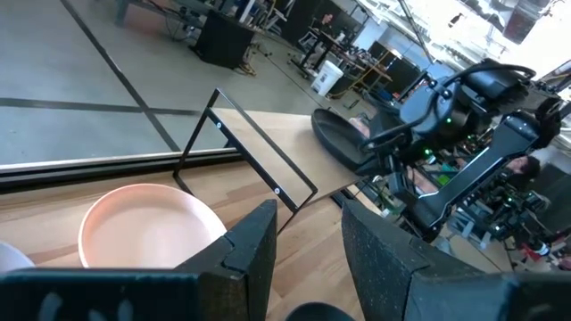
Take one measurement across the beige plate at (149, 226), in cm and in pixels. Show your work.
Physical size ≈ 17.9 cm
Edge pixels: (81, 225), (224, 227)
Apparent size = √((224 − 81)² + (227 − 225)²) = 143 px
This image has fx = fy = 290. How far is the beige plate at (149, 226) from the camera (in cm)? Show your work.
Depth = focal length × physical size ÷ apparent size = 290 × 17.9 ÷ 143 = 36.3 cm
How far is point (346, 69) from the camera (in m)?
4.605
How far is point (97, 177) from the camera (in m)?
0.393
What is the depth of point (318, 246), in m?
0.577
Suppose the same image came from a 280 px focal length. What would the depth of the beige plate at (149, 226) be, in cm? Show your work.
Depth = focal length × physical size ÷ apparent size = 280 × 17.9 ÷ 143 = 35.0 cm
